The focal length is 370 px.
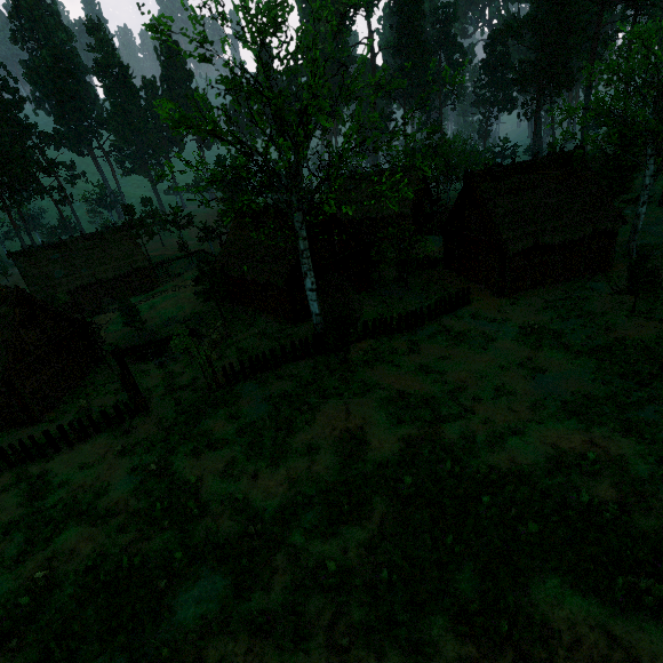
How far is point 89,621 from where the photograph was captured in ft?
29.2

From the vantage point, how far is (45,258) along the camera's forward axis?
40037mm

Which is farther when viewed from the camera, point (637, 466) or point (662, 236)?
point (662, 236)

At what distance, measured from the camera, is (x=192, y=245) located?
6620cm

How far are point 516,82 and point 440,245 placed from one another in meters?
47.0

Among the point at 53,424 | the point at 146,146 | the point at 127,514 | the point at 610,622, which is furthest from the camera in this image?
the point at 146,146

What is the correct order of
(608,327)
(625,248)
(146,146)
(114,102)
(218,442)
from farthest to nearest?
(146,146), (114,102), (625,248), (608,327), (218,442)

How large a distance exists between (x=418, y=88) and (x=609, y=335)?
215 ft

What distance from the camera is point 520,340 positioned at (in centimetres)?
2016

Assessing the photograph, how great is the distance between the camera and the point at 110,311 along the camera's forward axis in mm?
39822

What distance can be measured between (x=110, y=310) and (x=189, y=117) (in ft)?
108

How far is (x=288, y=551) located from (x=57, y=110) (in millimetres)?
87002

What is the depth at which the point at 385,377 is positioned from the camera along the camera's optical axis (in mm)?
18270

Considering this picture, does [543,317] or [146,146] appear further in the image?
[146,146]

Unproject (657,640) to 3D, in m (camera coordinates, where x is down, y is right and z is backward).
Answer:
(5.88, 6.17, -6.97)

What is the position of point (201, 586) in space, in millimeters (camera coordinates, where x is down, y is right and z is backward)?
(6775, -3444, -9360)

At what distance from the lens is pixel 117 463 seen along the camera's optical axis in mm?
14867

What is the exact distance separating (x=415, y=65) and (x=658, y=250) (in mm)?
53737

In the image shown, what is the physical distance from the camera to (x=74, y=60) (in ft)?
214

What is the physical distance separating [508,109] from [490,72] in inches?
268

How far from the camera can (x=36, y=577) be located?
9.59 metres

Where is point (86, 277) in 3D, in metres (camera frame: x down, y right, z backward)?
(-6.05, -27.80, -40.68)
